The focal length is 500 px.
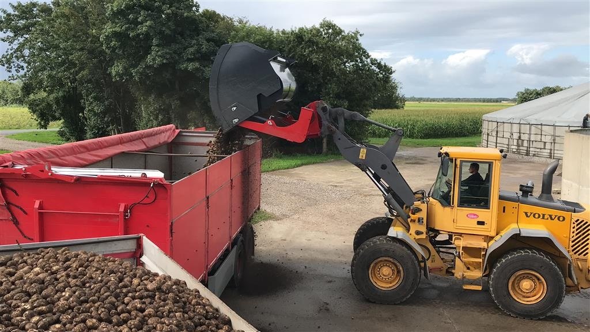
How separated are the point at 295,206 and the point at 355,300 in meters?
7.19

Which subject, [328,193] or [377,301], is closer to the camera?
[377,301]

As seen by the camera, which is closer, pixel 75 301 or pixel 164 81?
pixel 75 301

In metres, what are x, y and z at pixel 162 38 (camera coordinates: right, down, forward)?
(-5.97, -5.73, 22.52)

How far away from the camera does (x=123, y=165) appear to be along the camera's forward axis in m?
8.92

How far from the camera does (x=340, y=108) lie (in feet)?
28.8

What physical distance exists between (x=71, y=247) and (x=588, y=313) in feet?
25.4

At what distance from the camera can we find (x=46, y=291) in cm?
379

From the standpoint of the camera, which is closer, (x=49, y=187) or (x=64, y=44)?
(x=49, y=187)

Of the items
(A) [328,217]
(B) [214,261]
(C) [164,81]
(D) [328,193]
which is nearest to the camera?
(B) [214,261]

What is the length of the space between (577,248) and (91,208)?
7117 mm

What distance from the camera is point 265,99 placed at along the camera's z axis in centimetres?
803

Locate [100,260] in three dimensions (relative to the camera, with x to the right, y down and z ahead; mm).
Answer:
(-1693, 825, 4344)

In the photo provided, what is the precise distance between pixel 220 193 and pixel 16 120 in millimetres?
53580

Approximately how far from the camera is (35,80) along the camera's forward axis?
1176 inches

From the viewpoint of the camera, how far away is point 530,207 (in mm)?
7980

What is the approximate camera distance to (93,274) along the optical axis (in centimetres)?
410

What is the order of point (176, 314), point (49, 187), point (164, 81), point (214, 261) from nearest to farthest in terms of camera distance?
point (176, 314) < point (49, 187) < point (214, 261) < point (164, 81)

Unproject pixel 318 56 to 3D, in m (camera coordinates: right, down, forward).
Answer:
(1.15, -5.29, 24.05)

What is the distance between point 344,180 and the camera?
805 inches

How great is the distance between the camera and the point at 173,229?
5332mm

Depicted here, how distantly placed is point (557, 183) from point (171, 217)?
18.8 m

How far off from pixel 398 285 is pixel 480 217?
171cm
